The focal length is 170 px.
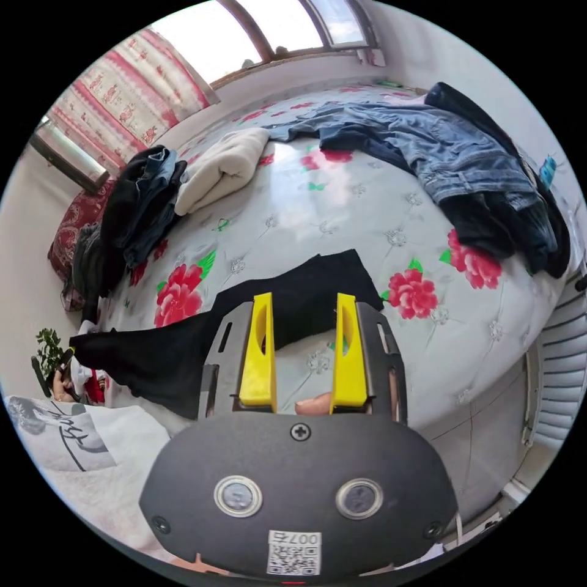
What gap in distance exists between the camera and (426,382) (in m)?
0.18

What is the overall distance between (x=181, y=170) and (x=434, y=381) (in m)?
0.86

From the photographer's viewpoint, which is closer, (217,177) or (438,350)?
(438,350)

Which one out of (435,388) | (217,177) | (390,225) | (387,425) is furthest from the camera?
(217,177)

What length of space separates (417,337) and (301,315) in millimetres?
177

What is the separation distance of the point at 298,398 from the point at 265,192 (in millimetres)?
457

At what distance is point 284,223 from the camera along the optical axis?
333mm

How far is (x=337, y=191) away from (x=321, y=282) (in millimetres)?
224

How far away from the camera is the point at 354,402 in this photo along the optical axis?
0.06m

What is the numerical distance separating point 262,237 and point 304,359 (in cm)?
25.0

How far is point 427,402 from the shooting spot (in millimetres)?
172

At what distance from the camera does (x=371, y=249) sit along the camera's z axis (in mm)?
265

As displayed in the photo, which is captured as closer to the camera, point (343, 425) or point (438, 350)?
point (343, 425)

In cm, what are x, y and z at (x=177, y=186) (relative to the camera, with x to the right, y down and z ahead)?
(-37.2, -35.6, 40.0)

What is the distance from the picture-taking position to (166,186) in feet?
1.21

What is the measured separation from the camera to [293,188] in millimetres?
364

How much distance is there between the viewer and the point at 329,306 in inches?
10.00

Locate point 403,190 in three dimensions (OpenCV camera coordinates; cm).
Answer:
(23.6, -23.5, 28.2)

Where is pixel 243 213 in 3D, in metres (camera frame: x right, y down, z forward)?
(-0.129, -0.212, 0.385)

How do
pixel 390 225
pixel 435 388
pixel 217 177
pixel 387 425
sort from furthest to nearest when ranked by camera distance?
1. pixel 217 177
2. pixel 390 225
3. pixel 435 388
4. pixel 387 425

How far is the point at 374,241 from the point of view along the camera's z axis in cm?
26.9

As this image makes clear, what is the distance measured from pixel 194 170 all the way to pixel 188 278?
0.38 m
